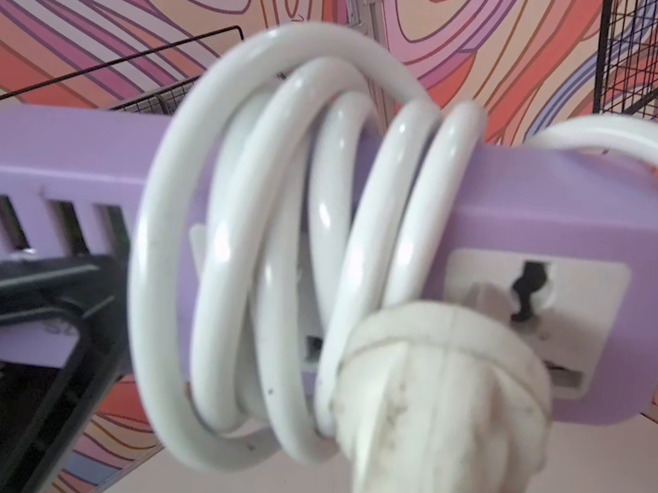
The point at (x=211, y=19) appears at a camera distance of 592 mm.
Out of the point at (x=17, y=434) and the point at (x=189, y=184), the one further from the camera is the point at (x=17, y=434).
The actual distance between the point at (x=76, y=168) and the point at (x=51, y=449) is close to 68 mm.
Between the point at (x=51, y=449) and the point at (x=204, y=118), the one more in the foreground is the point at (x=204, y=118).
The estimated depth of the point at (x=583, y=206) from the camera is 84 mm.
In camera coordinates, the point at (x=76, y=168) has a depth of 99 mm.
The point at (x=17, y=434) lies at a distance from the point at (x=189, y=184) of about 90 mm.
